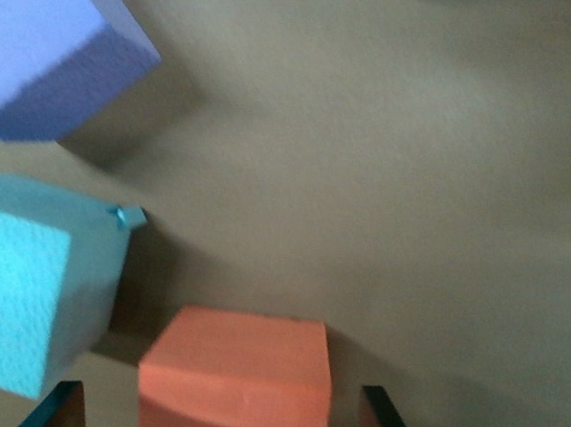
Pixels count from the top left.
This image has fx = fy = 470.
[request] Keeping the purple block near column 11, row 29 still, would the gripper need to go left to be in line with it?
[1] No
[2] Yes
[reply] [2] Yes
[request] To get the purple block near column 11, row 29 over to the orange block near column 236, row 384, would it have to go right or left in the image?
[1] right
[2] left
[reply] [1] right
[request] Consider the orange block near column 236, row 384. Is the blue block near column 5, row 262 to its right or its left in the image?
[1] right
[2] left
[reply] [2] left
[request] From what you can see on screen, is the orange block near column 236, row 384 up or down from the purple block near column 11, row 29?
[1] down
[2] up
[reply] [1] down
[request] To get the blue block near column 5, row 262 onto the orange block near column 236, row 384, is the required image direction down or up?
[1] up
[2] down
[reply] [2] down
